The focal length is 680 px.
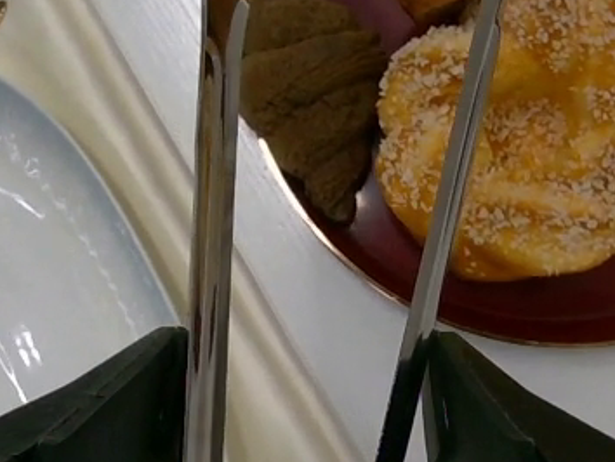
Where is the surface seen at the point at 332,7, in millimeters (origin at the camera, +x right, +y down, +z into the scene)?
(11, -96, 296)

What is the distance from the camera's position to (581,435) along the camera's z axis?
87mm

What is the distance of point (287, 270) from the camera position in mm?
340

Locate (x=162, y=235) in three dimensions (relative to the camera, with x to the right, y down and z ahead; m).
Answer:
(-0.069, 0.002, 0.331)

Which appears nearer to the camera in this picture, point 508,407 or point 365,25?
point 508,407

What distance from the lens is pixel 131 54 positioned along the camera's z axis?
35.3 centimetres

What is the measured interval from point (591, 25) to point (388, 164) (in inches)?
3.60

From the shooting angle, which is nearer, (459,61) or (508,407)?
(508,407)

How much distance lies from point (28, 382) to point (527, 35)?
281 mm

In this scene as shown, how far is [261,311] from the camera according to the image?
0.338 metres

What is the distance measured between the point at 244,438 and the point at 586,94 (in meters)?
0.218

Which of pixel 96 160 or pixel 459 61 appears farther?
pixel 96 160

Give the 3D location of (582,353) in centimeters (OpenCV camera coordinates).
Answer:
(13.4, 6.0, 32.5)

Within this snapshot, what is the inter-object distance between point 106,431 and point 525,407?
6.2cm

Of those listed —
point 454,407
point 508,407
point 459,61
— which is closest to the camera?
point 508,407

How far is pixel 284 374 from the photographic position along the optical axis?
333mm

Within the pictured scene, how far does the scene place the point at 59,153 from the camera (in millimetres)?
329

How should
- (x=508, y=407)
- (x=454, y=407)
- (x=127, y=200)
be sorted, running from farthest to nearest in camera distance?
(x=127, y=200) > (x=454, y=407) > (x=508, y=407)

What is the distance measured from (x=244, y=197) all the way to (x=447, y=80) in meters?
0.127

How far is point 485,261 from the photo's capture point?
0.879 ft

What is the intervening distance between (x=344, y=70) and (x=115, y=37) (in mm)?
138

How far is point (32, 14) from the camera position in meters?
0.349

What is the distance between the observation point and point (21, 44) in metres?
0.351
